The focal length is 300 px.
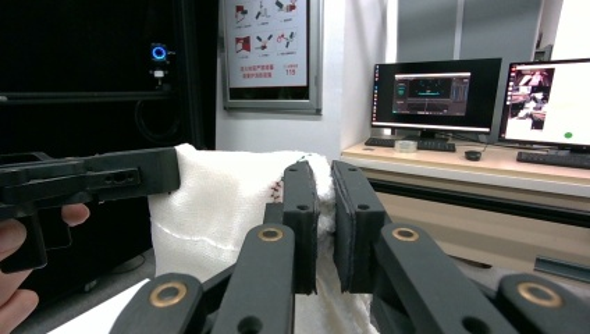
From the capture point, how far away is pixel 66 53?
1179mm

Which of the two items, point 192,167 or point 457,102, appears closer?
point 192,167

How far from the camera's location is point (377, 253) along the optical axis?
75 millimetres

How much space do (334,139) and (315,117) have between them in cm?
14.8

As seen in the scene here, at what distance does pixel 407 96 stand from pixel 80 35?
155.5cm

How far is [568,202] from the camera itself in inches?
40.87

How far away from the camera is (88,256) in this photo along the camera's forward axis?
4.852 ft

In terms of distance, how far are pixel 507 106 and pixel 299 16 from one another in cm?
104.5

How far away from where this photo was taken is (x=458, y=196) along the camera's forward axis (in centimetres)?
94.2

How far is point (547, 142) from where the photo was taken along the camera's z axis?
131.6cm

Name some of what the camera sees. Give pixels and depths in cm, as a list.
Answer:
- towel (216, 202): 15.9 cm

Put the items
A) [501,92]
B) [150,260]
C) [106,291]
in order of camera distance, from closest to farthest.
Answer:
[501,92] < [106,291] < [150,260]

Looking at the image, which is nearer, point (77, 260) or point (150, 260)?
point (77, 260)

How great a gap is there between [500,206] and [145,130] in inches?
59.25

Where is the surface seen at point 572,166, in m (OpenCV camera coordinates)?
(1.067, -0.001, 1.152)

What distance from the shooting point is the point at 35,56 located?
1102 millimetres

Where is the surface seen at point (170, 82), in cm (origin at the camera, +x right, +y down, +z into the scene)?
(-62.5, -42.3, 152.1)

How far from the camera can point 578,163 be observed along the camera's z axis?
1.147 metres
